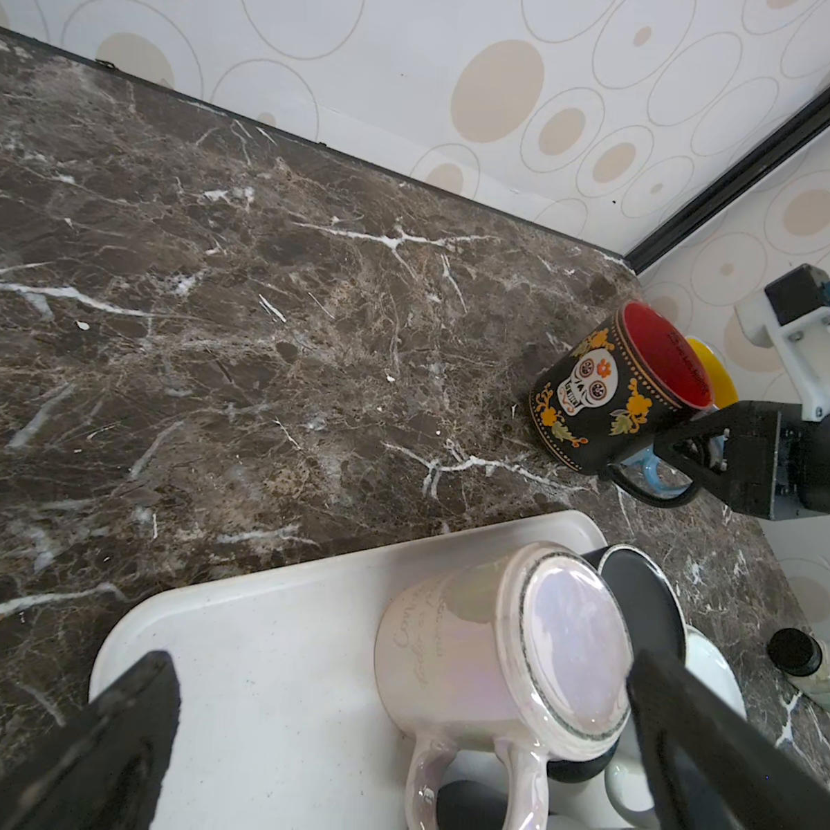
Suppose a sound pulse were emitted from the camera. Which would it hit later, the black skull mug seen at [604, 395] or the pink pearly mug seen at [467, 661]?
the black skull mug
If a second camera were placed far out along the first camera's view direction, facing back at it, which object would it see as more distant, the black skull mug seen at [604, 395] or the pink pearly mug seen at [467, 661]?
the pink pearly mug
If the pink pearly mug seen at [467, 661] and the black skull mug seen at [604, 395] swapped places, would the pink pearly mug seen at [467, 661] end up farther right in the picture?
yes
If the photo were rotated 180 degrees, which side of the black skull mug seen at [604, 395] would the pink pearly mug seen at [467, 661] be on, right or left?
right
